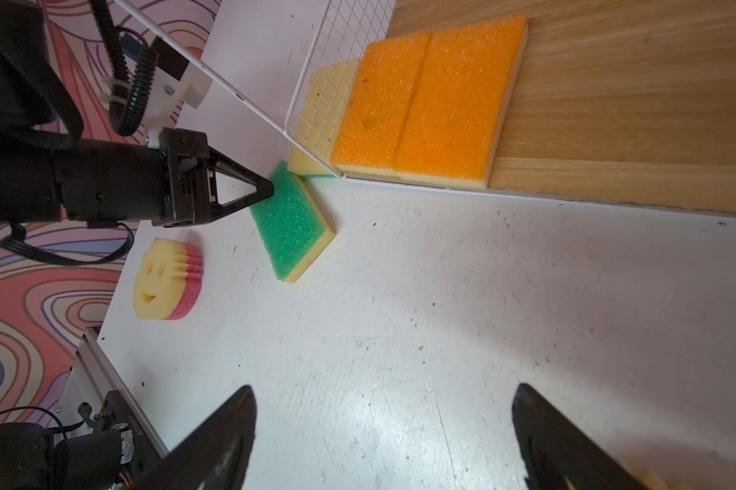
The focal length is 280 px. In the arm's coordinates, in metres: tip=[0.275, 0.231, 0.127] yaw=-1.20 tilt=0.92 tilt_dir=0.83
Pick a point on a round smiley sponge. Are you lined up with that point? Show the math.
Round smiley sponge: at (169, 278)
Spot straight below the gripper: (461, 369)
Gap right in the picture ≈ -0.345 m
Gap up in the picture ≈ 0.091 m
Picture right, in the arm's axes = (cos(yaw), sin(yaw)) = (cos(-1.20), sin(-1.20)) = (0.362, -0.932)
Picture up, in the arm's axes = (-sin(yaw), cos(yaw)) = (0.932, 0.362)
Move = gap right * picture right + gap up * picture up = -0.345 * (0.362, -0.932) + 0.091 * (0.932, 0.362) = (-0.040, 0.354) m
New position = tip + move = (0.275, 0.231) + (-0.040, 0.354) = (0.235, 0.585) m
Distance to move = sqrt((-0.040)^2 + 0.354^2) = 0.356 m
Lined up (within 0.02 m)? 0.356 >= 0.02, so no
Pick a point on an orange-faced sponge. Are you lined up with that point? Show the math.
Orange-faced sponge: at (474, 54)
Spot straight below the gripper: (461, 369)
Gap right in the picture ≈ 0.041 m
Gap up in the picture ≈ 0.205 m
Picture right, in the arm's axes = (cos(yaw), sin(yaw)) = (cos(-1.20), sin(-1.20)) = (0.362, -0.932)
Picture up, in the arm's axes = (-sin(yaw), cos(yaw)) = (0.932, 0.362)
Move = gap right * picture right + gap up * picture up = 0.041 * (0.362, -0.932) + 0.205 * (0.932, 0.362) = (0.206, 0.036) m
New position = tip + move = (0.275, 0.231) + (0.206, 0.036) = (0.481, 0.267) m
Distance to move = sqrt(0.206^2 + 0.036^2) = 0.209 m
Lined up (within 0.02 m)? 0.209 >= 0.02, so no
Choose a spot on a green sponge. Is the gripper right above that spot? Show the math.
Green sponge: at (292, 225)
Spot straight below the gripper: (461, 369)
Gap right in the picture ≈ -0.153 m
Gap up in the picture ≈ 0.125 m
Picture right, in the arm's axes = (cos(yaw), sin(yaw)) = (cos(-1.20), sin(-1.20)) = (0.362, -0.932)
Picture up, in the arm's axes = (-sin(yaw), cos(yaw)) = (0.932, 0.362)
Move = gap right * picture right + gap up * picture up = -0.153 * (0.362, -0.932) + 0.125 * (0.932, 0.362) = (0.061, 0.188) m
New position = tip + move = (0.275, 0.231) + (0.061, 0.188) = (0.336, 0.419) m
Distance to move = sqrt(0.061^2 + 0.188^2) = 0.198 m
Lined up (within 0.02 m)? 0.198 >= 0.02, so no
